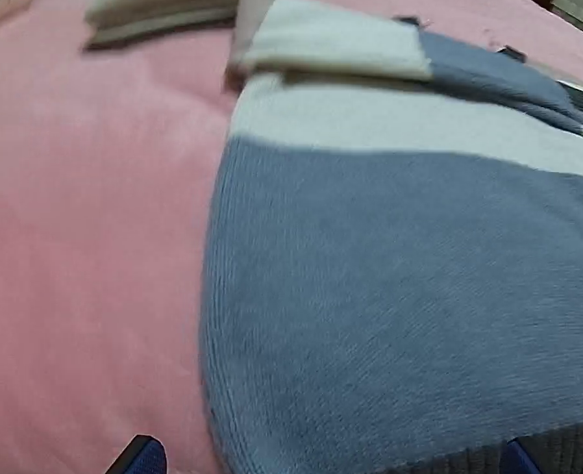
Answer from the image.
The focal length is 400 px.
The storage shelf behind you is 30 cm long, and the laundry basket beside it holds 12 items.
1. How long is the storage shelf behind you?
The storage shelf behind you is 30 cm long.
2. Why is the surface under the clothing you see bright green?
It's pink, not green.
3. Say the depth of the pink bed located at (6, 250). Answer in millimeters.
Roughly 189 mm.
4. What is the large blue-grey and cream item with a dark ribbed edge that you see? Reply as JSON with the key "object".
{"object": "sweater"}
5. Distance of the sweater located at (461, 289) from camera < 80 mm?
No
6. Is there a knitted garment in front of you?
Yes, a knitted garment is lying in front of you.
